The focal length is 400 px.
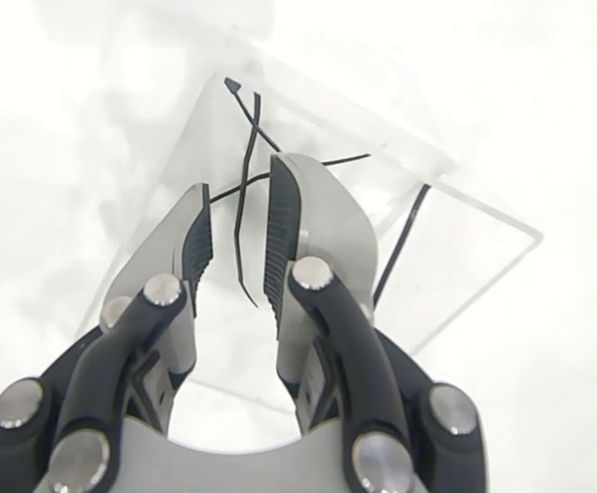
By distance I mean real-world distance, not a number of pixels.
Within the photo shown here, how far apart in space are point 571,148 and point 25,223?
7.50 inches

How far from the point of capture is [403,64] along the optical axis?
117 millimetres

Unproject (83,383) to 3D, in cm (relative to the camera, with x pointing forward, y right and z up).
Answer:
(6.8, -3.7, -2.3)

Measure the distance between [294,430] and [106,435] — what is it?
18.3 cm

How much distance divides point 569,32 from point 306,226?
0.095 m

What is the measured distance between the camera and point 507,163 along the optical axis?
0.469 feet

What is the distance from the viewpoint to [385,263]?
0.540 feet

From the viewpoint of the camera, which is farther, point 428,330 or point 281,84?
point 428,330

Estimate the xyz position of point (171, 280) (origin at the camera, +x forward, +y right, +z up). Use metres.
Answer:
(0.087, -0.028, -0.007)

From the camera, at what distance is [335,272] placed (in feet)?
0.313

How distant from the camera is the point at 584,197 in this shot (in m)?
0.155

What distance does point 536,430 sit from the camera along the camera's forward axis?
9.73 inches

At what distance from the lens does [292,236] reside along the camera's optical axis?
99mm

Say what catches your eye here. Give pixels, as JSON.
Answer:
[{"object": "clear tray", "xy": [490, 245]}, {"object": "thin black zip tie", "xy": [237, 238]}]

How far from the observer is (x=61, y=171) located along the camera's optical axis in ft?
0.405

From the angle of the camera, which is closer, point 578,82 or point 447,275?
point 578,82

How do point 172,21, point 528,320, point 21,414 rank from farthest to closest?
1. point 528,320
2. point 172,21
3. point 21,414

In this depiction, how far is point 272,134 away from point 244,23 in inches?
1.39
